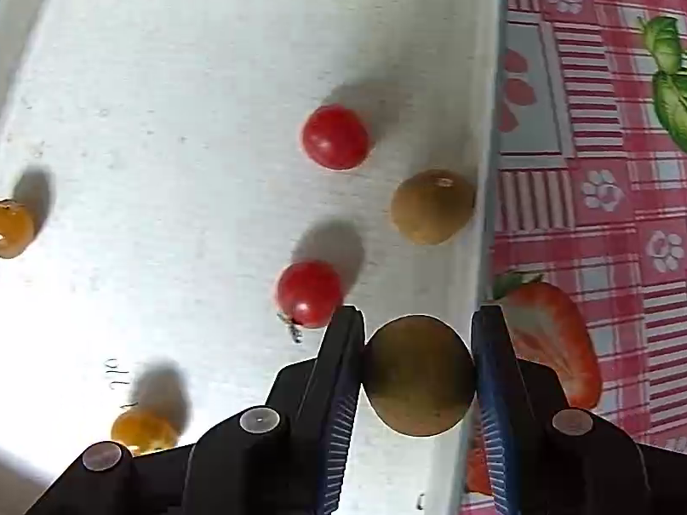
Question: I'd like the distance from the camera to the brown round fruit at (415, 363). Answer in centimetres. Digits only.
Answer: 11.0

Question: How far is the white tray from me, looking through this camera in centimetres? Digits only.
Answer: 19.7

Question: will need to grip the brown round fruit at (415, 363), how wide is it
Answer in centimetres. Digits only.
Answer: 2.5

